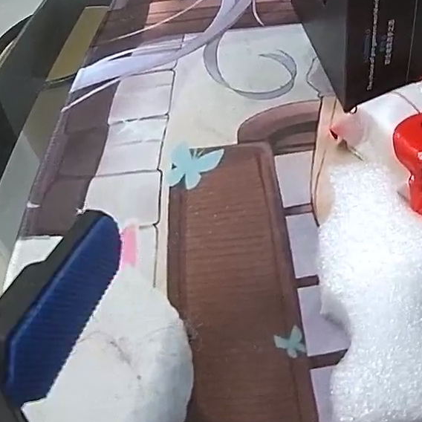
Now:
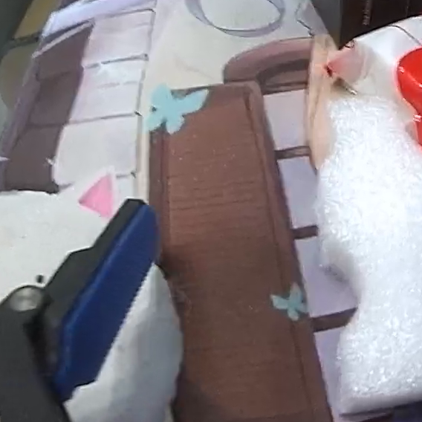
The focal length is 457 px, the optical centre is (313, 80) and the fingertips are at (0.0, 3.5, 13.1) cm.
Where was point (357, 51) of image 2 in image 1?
[359, 118]
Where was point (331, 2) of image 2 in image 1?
[338, 68]
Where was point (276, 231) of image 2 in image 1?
[280, 280]
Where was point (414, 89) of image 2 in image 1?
[409, 154]
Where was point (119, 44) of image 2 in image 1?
[143, 103]
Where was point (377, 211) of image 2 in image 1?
[367, 267]
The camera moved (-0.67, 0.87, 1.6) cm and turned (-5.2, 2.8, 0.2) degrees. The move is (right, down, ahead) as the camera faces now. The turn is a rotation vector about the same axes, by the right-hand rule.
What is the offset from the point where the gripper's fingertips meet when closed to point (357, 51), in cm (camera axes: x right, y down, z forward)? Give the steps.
In image 1: (359, 118)
Lens distortion: small
Corrected for the turn = (359, 118) rotated by (5.2, -2.8, -0.2) degrees = (336, 76)
Shift in y = 76 - 51 = 25 px
Pixels from centre = 76 - 80 = -4 px
Depth = (focal length * move down - pixels from centre * move ahead) / shift = (457 * 0.87 - (-4) * 1.6) / 25 = (397.59 - (-6.4)) / 25 = 403.99 / 25 = 16.2 cm
Right of the camera = (x - centre x) * depth / focal length = (357 - 313) * 16.2 / 457 = 1.6 cm
Down from the camera = (y - centre y) * depth / focal length = (51 - 80) * 16.2 / 457 = -1.0 cm
From the fingertips = (right, down, depth) - fingertips = (1.6, -1.0, 16.2) - (0.0, 3.5, 13.1) = (1.6, -4.5, 3.1) cm
Between the fingers? no
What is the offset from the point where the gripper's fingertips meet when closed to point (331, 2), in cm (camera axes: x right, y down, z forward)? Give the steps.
In image 1: (338, 68)
Lens distortion: small
Corrected for the turn = (338, 68) rotated by (5.2, -2.8, -0.2) degrees = (316, 26)
Shift in y = 26 - 2 = 24 px
Pixels from centre = 26 - 80 = -54 px
Depth = (focal length * move down - pixels from centre * move ahead) / shift = (457 * 0.87 - (-54) * 1.6) / 24 = (397.59 - (-86.4)) / 24 = 483.99 / 24 = 20.2 cm
Right of the camera = (x - centre x) * depth / focal length = (331 - 313) * 20.2 / 457 = 0.8 cm
Down from the camera = (y - centre y) * depth / focal length = (2 - 80) * 20.2 / 457 = -3.4 cm
From the fingertips = (right, down, depth) - fingertips = (0.8, -3.4, 20.2) - (0.0, 3.5, 13.1) = (0.8, -6.9, 7.1) cm
Between the fingers? no
